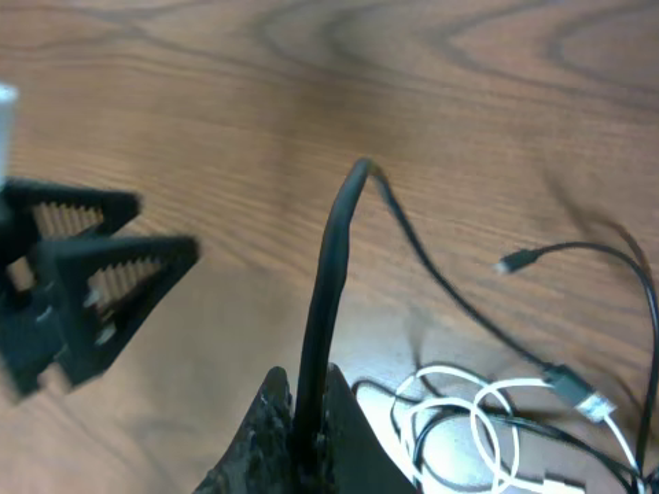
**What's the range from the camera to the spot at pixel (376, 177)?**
That's 410 mm.

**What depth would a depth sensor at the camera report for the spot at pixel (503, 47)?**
Somewhere near 383 mm.

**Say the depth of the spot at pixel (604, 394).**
Depth: 336 mm.

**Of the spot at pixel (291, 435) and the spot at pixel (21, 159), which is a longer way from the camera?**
I'd go with the spot at pixel (21, 159).

